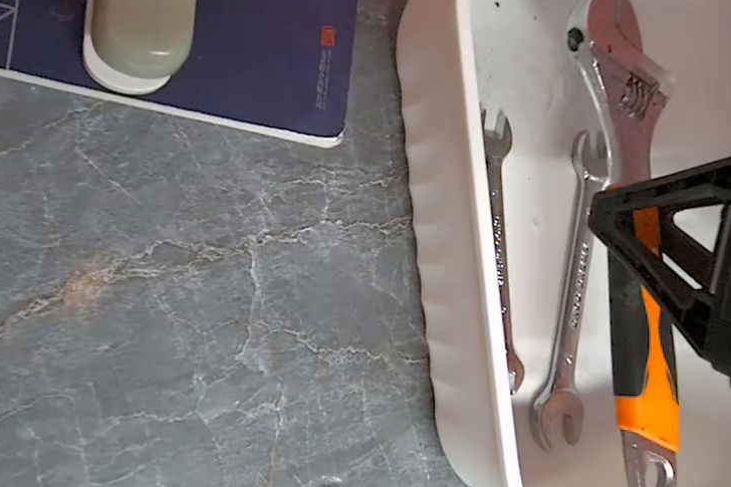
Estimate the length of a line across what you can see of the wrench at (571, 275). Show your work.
Physical size ≈ 13.7 cm
Edge pixels: (556, 426), (587, 132)
Apparent size = √((587 − 556)² + (426 − 132)²) = 296 px
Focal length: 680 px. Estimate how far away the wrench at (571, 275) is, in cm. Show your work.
Depth = focal length × physical size ÷ apparent size = 680 × 13.7 ÷ 296 = 31.5 cm
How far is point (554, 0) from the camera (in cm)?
33.9
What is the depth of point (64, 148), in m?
0.236
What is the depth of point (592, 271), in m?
0.350
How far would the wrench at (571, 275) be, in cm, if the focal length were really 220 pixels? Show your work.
Depth = focal length × physical size ÷ apparent size = 220 × 13.7 ÷ 296 = 10.2 cm
